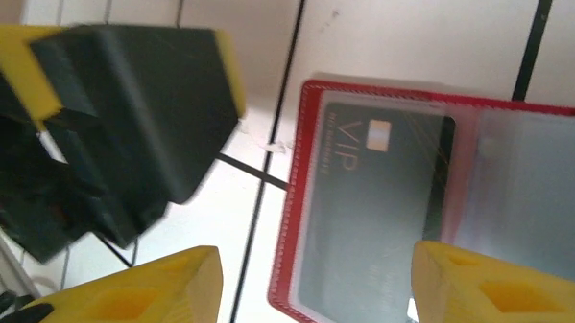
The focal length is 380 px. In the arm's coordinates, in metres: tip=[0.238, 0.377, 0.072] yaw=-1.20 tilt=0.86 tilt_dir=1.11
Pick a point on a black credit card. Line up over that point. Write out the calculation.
Black credit card: at (380, 166)
Going straight down, the gripper lands at: (411, 233)
Gap right in the picture ≈ -0.011 m
Gap up in the picture ≈ 0.025 m
Picture right, in the arm's axes = (cos(yaw), sin(yaw)) = (cos(-1.20), sin(-1.20)) = (0.362, -0.932)
Picture up, in the arm's axes = (-sin(yaw), cos(yaw)) = (0.932, 0.362)
Move = gap right · picture right + gap up · picture up = -0.011 · (0.362, -0.932) + 0.025 · (0.932, 0.362) = (0.019, 0.019) m
Goal = tip + move = (0.238, 0.377) + (0.019, 0.019) = (0.257, 0.396) m
Length of the move = √(0.019² + 0.019²) = 0.027 m
Already lined up (within 0.02 m)? 0.027 ≥ 0.02, so no
